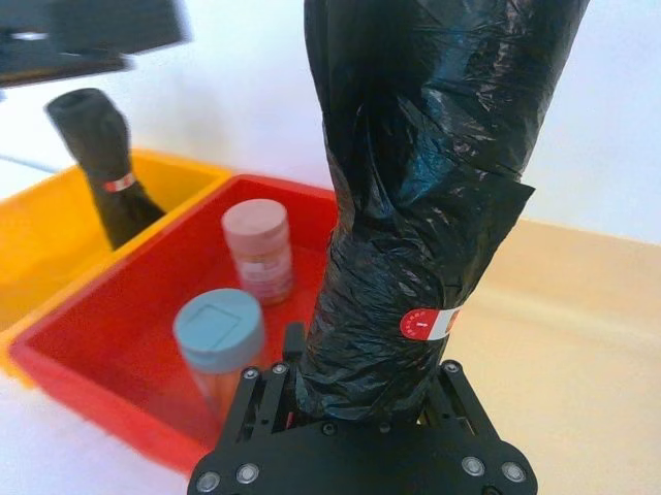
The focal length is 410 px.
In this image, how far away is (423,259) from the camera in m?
0.089

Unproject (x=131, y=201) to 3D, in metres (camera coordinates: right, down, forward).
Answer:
(-0.183, -0.042, 0.368)

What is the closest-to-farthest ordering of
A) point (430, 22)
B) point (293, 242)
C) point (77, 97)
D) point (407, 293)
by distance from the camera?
1. point (430, 22)
2. point (407, 293)
3. point (77, 97)
4. point (293, 242)

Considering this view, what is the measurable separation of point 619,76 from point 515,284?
0.168 metres

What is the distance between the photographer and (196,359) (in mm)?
223

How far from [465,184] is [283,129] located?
31.4 cm

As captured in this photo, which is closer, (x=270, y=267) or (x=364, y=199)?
(x=364, y=199)

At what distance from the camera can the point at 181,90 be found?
39.5 cm

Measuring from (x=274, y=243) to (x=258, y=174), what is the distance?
128mm

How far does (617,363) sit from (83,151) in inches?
17.51

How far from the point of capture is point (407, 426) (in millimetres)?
110

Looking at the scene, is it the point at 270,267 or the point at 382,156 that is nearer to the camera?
the point at 382,156

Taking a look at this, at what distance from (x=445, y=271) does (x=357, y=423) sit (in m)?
0.051

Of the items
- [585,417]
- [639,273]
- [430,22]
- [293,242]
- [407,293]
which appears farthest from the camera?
[293,242]

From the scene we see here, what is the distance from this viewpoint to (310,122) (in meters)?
0.355

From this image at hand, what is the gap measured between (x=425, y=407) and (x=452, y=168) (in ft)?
0.267

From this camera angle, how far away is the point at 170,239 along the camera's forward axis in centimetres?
33.3

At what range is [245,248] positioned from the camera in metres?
0.310

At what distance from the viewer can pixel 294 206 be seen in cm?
38.4

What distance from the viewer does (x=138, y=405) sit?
28.3 centimetres

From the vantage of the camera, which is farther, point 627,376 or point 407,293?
point 627,376

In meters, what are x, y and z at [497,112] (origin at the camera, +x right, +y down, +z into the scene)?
(0.031, -0.026, 0.076)

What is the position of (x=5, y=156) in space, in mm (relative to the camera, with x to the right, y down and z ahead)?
(-500, -141, 616)
